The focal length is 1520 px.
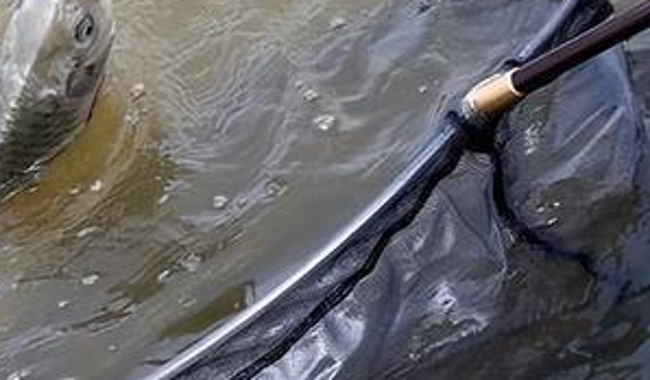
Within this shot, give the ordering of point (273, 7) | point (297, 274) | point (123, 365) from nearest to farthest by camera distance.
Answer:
point (297, 274), point (123, 365), point (273, 7)

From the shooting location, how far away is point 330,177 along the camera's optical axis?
13.1 feet

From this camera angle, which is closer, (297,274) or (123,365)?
(297,274)

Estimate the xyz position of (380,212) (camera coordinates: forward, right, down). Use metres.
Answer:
(2.89, 0.11, 0.04)

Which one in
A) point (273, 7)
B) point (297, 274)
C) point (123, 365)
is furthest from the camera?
point (273, 7)

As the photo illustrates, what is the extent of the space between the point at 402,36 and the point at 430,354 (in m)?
1.15

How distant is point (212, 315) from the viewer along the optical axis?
371 centimetres

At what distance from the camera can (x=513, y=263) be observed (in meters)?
3.24

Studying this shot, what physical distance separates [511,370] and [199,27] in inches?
72.6

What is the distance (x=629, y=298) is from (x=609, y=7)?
0.66 metres

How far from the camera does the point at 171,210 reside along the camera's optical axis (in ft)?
13.6

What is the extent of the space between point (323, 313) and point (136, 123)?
159 centimetres

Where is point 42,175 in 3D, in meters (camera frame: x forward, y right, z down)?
(4.26, -0.79, -0.04)

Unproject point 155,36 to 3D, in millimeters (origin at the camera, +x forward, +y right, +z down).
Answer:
(4722, -524, -478)

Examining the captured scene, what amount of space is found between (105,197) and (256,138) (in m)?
0.45

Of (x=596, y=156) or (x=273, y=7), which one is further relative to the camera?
(x=273, y=7)

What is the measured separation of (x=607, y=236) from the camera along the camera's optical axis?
135 inches

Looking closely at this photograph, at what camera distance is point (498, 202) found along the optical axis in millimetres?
3160

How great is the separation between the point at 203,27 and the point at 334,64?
630 mm

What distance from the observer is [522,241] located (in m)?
3.24

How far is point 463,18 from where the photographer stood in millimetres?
3920

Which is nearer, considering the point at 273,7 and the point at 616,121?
the point at 616,121

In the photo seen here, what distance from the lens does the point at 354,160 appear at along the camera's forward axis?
13.0 feet
